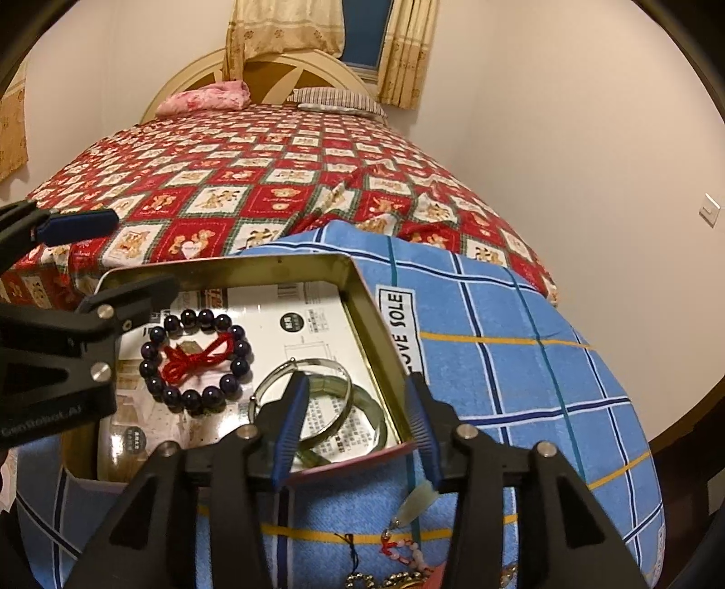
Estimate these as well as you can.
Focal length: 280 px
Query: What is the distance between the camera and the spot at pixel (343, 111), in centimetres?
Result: about 139 centimetres
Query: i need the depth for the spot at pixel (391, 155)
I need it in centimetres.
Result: about 70 centimetres
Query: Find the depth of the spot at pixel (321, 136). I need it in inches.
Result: about 32 inches
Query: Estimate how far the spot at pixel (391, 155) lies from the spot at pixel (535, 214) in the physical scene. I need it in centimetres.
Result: about 100 centimetres
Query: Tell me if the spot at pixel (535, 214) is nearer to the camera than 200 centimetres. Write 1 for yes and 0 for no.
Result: 1
